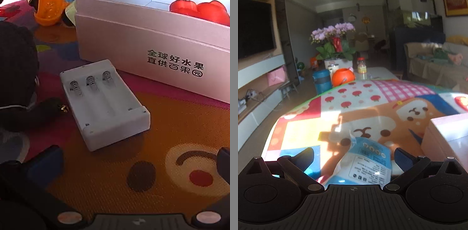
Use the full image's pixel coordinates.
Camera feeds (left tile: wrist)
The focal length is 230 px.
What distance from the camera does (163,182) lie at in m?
0.141

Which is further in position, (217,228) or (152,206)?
(152,206)

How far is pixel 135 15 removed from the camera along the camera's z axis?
0.171 meters

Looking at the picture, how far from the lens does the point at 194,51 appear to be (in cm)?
16.8

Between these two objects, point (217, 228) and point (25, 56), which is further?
point (25, 56)

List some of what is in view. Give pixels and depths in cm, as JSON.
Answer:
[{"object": "orange toy", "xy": [49, 7], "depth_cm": 28.3}, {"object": "white battery holder", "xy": [104, 104], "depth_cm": 17.3}, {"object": "white box", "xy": [187, 56], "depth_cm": 17.4}, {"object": "red toy", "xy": [202, 12], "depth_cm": 22.0}]

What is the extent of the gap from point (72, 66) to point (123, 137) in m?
0.105

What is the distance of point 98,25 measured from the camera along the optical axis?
0.194 m

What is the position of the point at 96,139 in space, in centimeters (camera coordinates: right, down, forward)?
(-1.3, 1.6, 15.5)

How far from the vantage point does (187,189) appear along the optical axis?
13.6 centimetres

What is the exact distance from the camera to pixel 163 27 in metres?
0.167

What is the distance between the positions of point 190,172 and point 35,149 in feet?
0.357

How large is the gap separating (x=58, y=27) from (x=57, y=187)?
0.740ft

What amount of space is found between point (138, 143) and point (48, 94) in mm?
92

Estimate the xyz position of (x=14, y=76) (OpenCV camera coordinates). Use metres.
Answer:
(-0.073, -0.026, 0.157)

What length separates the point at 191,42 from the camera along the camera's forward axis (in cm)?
16.4

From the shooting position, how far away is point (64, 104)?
19.3 cm

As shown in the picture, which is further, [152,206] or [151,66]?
[151,66]
